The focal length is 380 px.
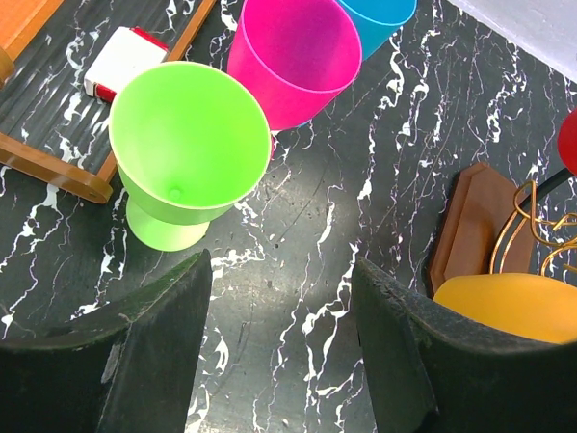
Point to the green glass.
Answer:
[190, 142]

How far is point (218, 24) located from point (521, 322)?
15.50 inches

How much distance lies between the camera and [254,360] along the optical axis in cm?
34.1

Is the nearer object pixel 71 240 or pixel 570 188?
pixel 71 240

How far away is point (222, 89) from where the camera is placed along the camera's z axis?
0.217m

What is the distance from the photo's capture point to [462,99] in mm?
527

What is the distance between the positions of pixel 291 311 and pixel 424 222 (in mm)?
199

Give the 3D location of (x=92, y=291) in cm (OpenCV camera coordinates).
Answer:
(-16.0, 6.2, 30.6)

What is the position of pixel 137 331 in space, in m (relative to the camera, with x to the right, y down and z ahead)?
(-0.031, 0.024, 0.077)

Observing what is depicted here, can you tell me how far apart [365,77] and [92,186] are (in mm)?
341

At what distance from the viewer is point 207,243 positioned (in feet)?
1.147

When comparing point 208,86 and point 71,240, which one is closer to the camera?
point 208,86

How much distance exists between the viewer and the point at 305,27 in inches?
10.74

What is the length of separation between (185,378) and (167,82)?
0.160 meters

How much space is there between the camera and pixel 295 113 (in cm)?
25.8

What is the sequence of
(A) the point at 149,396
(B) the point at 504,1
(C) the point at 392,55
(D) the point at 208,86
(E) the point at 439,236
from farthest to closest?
(B) the point at 504,1 → (C) the point at 392,55 → (E) the point at 439,236 → (D) the point at 208,86 → (A) the point at 149,396

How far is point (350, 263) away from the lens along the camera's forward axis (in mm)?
399

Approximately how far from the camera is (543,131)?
1.898 ft
